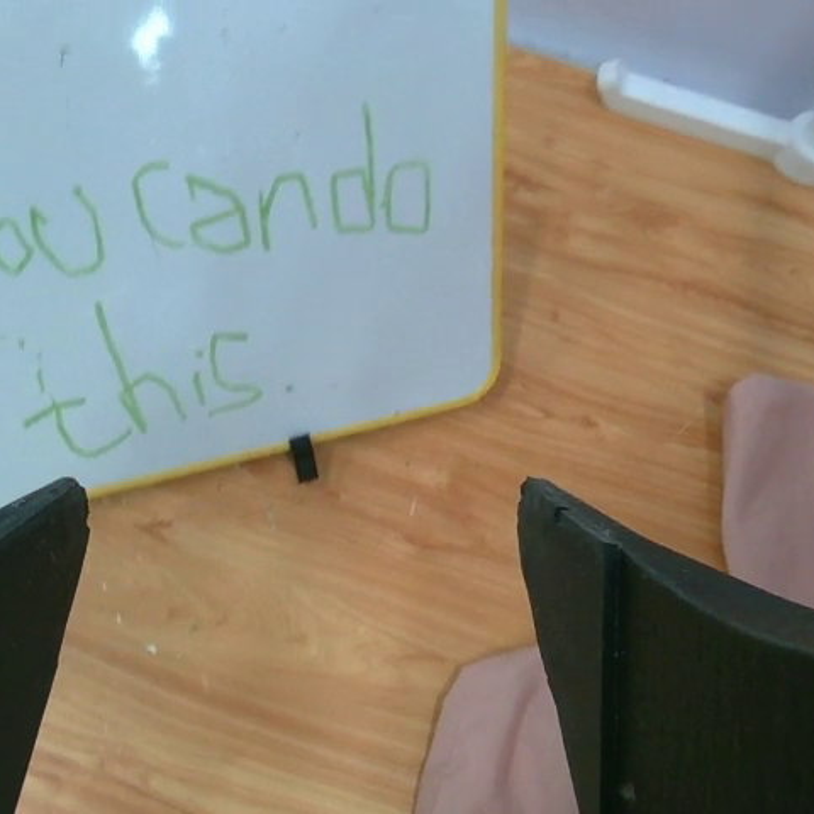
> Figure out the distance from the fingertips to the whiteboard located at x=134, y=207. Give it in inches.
9.9 inches
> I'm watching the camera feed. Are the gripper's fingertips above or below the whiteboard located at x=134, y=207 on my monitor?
below
